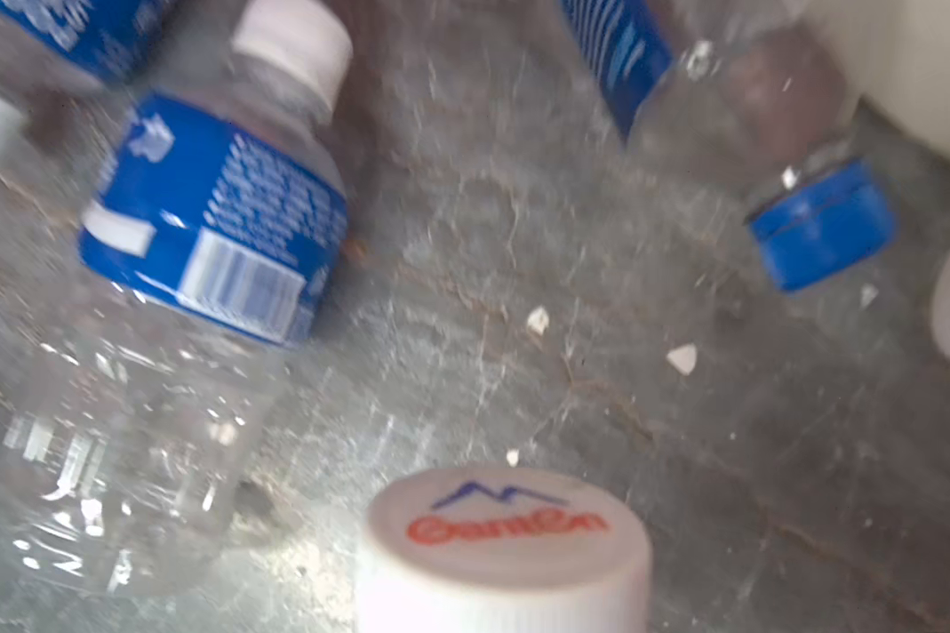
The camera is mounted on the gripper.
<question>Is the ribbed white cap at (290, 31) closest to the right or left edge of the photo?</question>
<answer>Left</answer>
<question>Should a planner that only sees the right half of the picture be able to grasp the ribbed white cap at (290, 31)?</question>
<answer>No</answer>
